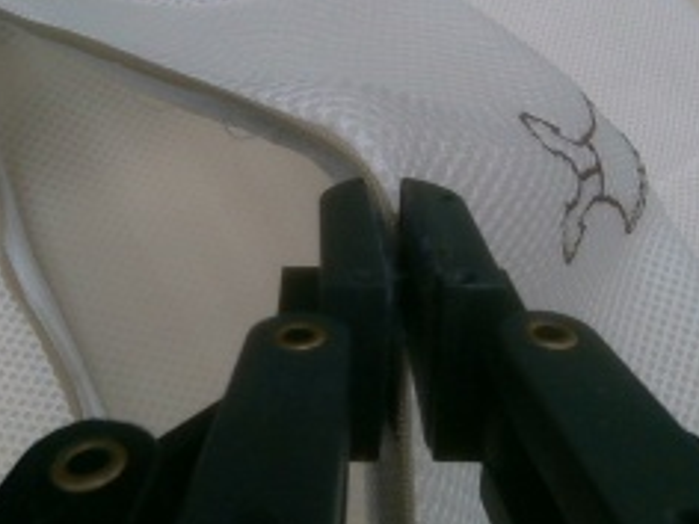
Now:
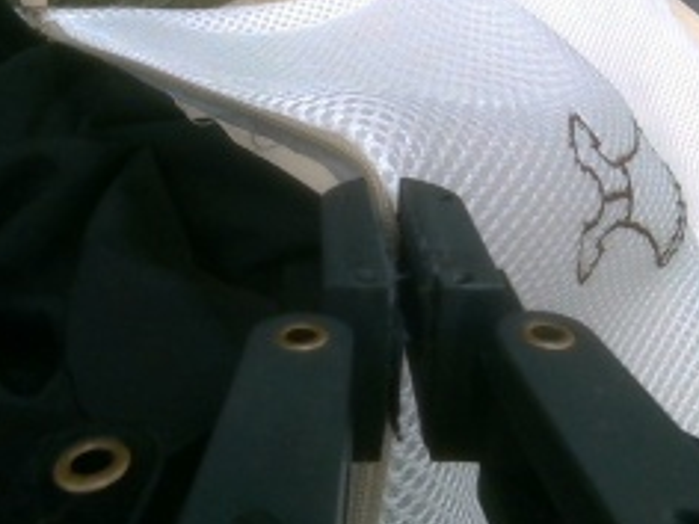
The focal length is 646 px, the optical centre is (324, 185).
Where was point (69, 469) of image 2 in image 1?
on the gripper
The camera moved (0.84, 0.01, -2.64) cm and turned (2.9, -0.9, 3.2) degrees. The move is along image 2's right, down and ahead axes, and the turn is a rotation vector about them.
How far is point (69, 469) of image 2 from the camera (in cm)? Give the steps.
In image 1: it moves with the camera, so can't triangulate
Estimated depth ≈ 5.7 cm
